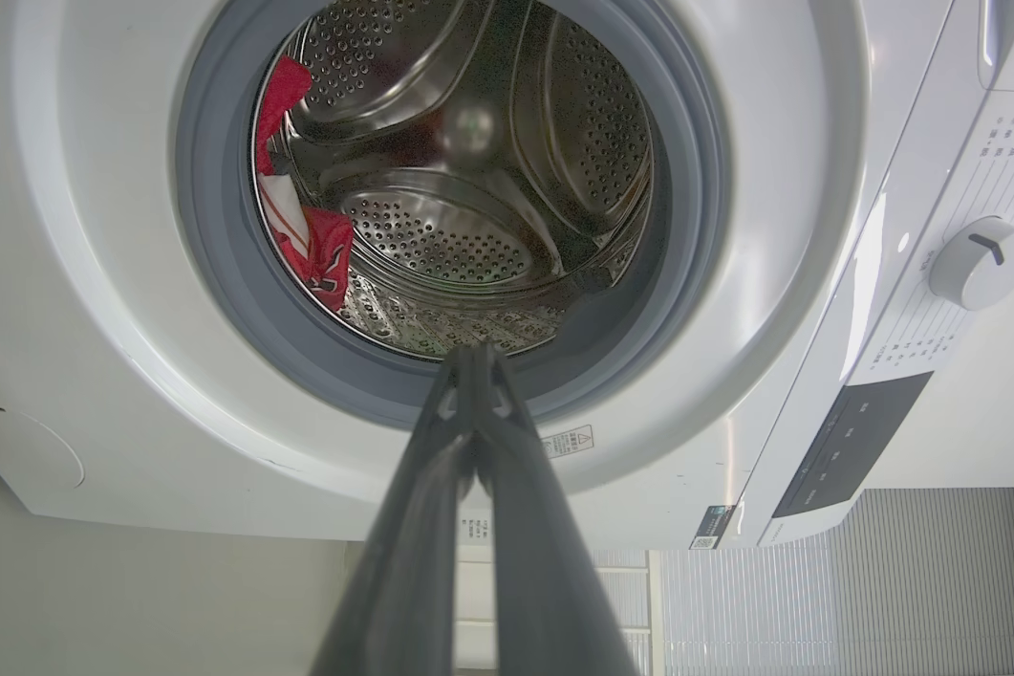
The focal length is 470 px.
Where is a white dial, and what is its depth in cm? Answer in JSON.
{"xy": [983, 263], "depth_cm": 27.2}
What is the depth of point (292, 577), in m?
1.165
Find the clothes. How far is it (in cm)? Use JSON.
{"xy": [306, 243], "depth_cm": 49.8}
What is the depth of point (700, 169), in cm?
27.9
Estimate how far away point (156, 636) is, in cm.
69.3
